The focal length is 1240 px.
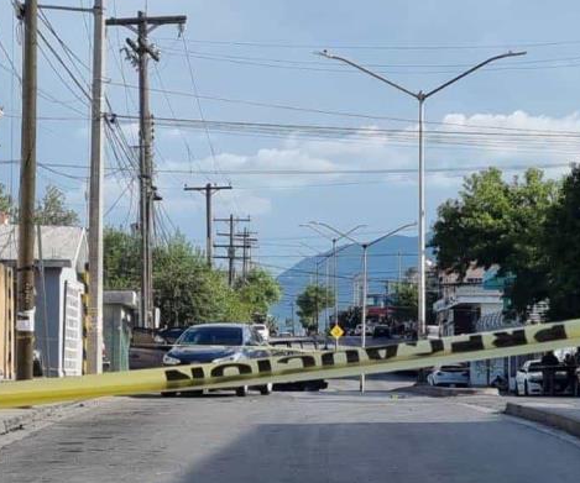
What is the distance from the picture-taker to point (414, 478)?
36.7 ft

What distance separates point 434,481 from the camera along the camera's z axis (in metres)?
11.0

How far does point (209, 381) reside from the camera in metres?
6.32

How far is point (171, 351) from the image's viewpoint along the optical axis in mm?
27153

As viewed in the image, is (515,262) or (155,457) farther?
(515,262)

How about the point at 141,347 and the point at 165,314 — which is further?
the point at 165,314

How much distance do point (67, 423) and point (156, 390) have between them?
492 inches

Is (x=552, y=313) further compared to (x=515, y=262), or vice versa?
(x=515, y=262)

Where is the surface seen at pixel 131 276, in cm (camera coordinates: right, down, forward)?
(-819, 179, 6409)

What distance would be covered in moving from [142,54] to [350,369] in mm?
35350

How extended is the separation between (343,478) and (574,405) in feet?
33.1

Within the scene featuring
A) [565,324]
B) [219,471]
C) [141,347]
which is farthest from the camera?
[141,347]

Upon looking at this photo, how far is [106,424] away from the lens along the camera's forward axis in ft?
58.2

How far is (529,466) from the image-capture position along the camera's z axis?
12.2m

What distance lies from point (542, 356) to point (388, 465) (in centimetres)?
2873

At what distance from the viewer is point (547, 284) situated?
1939 inches

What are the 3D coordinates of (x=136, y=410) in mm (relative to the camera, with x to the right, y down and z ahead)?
(-2597, 2870, 20964)

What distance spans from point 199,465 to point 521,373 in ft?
102

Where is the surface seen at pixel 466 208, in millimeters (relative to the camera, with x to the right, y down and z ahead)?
(9474, -1788, 66420)

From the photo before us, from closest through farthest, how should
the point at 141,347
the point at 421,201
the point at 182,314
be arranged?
1. the point at 141,347
2. the point at 421,201
3. the point at 182,314

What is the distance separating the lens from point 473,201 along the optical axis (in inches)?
2613

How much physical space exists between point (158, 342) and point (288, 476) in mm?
27694

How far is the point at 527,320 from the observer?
56281 mm
